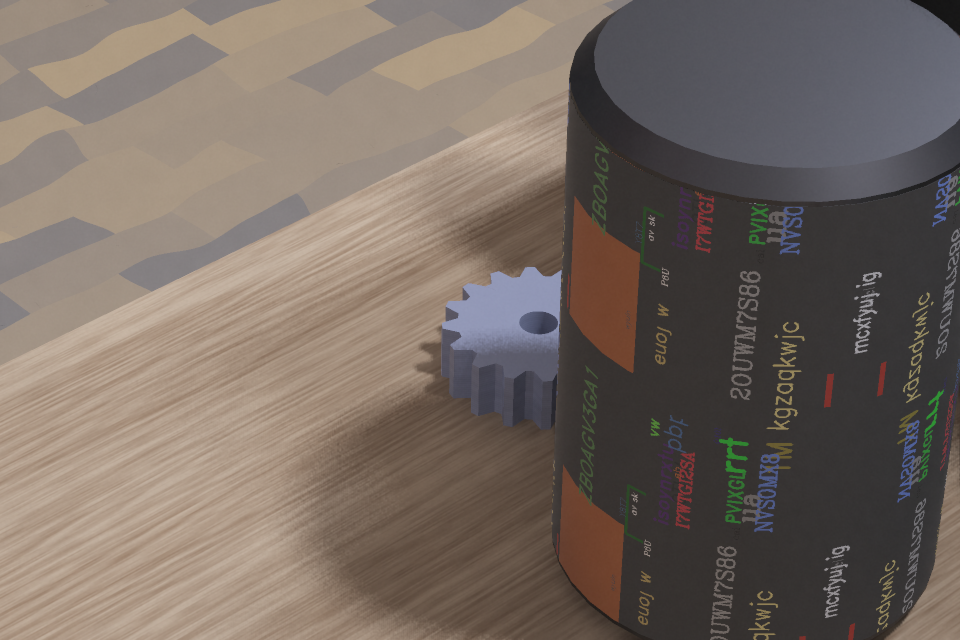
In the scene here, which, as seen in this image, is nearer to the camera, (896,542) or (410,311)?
(896,542)

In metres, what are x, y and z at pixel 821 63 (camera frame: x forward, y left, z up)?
(0.526, -0.059, 0.044)

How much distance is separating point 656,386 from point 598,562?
0.048 m

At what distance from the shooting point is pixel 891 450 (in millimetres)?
537

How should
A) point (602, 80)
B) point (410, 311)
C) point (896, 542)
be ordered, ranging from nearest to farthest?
point (602, 80) < point (896, 542) < point (410, 311)

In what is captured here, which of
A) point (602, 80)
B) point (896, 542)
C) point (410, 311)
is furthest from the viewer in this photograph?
point (410, 311)

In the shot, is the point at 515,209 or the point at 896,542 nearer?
the point at 896,542

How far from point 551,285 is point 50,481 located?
11.3 cm

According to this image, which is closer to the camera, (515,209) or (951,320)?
(951,320)

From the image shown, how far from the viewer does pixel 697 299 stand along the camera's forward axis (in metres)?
0.513

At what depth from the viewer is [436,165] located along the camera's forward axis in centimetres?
69.8

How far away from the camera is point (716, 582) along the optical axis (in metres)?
0.548

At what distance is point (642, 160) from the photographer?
506 mm

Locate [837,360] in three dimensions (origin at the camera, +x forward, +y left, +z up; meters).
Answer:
(0.518, -0.061, -0.007)

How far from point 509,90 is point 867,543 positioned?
1678 millimetres

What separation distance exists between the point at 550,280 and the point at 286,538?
0.088 m

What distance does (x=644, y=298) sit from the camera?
20.48 inches

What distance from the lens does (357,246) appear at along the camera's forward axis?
0.671m

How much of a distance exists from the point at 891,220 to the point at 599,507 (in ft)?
0.280

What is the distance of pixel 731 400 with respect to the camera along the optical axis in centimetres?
52.3

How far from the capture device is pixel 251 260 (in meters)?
0.666

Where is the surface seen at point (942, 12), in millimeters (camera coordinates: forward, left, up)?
(626, -95, 63)

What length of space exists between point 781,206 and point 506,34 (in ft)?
5.867
